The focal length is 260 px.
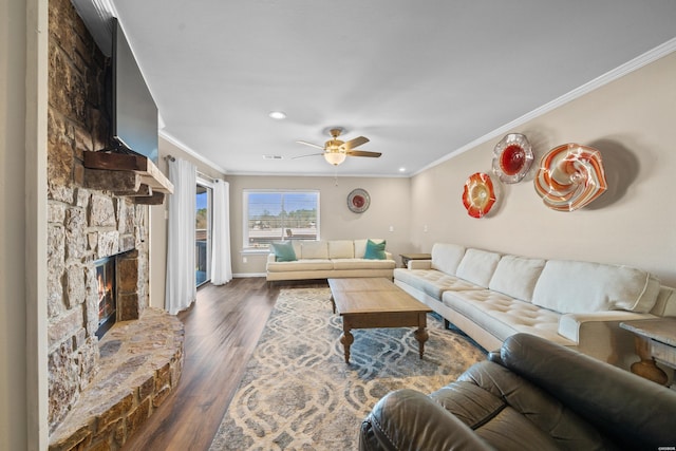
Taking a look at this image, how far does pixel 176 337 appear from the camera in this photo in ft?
6.83

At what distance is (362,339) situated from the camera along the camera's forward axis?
107 inches

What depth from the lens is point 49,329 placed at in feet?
3.80

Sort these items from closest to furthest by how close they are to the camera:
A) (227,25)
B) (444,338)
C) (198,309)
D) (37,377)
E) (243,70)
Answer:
(37,377)
(227,25)
(243,70)
(444,338)
(198,309)

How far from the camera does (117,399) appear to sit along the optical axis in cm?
138

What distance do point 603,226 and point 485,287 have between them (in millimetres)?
1240

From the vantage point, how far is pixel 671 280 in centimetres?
179

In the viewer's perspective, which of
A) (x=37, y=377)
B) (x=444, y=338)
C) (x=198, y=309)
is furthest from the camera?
(x=198, y=309)

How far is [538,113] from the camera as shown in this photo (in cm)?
270

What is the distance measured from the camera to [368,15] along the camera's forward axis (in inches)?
56.5

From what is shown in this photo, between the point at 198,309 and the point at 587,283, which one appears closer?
the point at 587,283

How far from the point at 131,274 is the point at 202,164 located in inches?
112

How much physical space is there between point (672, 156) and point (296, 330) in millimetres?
3430

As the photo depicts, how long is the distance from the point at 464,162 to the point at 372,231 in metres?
2.71

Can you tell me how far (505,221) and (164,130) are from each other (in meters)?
4.38

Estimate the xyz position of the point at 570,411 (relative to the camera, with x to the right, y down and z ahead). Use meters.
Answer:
(0.90, 0.72, 1.00)

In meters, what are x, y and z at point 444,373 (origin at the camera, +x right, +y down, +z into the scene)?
(0.86, 1.20, 2.10)

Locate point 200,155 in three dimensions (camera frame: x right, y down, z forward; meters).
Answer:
(-2.31, -1.17, 4.36)

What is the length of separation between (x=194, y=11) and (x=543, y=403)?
2.48 m

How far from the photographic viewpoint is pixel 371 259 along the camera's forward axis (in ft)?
17.7

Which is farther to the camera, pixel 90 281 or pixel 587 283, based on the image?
pixel 587 283

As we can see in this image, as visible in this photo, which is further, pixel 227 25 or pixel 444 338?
pixel 444 338

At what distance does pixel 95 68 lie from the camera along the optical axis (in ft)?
5.23
